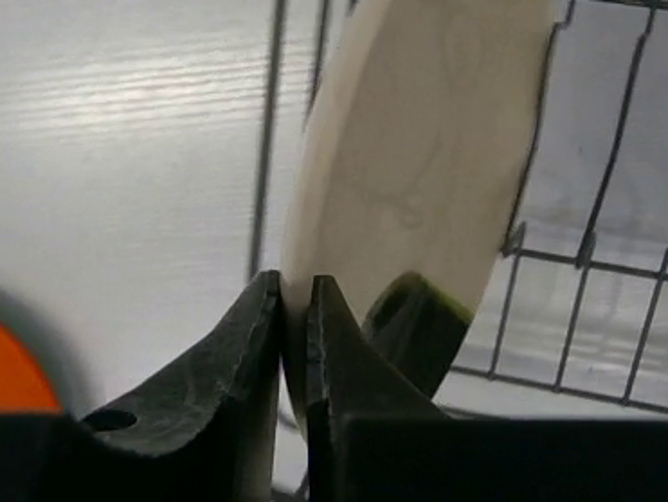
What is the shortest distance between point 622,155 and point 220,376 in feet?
0.868

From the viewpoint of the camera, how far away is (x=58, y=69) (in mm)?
336

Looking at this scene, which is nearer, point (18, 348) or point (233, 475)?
point (233, 475)

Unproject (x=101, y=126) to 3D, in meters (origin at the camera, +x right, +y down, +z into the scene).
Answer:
(-0.114, -0.061, 0.341)

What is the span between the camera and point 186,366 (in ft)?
0.310

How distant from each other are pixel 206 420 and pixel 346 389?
0.019 m

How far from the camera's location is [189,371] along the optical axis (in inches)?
3.62

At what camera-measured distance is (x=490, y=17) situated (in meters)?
0.212

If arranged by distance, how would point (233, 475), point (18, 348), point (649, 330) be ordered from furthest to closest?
point (18, 348) → point (649, 330) → point (233, 475)

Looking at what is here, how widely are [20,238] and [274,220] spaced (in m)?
0.139

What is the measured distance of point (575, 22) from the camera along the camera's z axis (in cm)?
29.2

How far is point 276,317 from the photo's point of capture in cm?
12.4

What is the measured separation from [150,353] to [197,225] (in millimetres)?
77

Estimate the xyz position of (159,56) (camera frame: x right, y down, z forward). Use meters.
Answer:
(-0.082, -0.092, 0.326)

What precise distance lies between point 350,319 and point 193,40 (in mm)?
242

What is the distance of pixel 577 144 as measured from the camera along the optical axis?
0.309m

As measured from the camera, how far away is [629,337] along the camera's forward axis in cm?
33.3

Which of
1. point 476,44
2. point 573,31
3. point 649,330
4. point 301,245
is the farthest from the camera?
point 649,330

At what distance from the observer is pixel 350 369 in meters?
0.093

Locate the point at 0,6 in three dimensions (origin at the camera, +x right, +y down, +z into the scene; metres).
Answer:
(-0.162, -0.118, 0.331)

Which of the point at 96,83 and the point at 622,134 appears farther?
the point at 96,83

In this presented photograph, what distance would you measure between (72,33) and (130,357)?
16.9cm
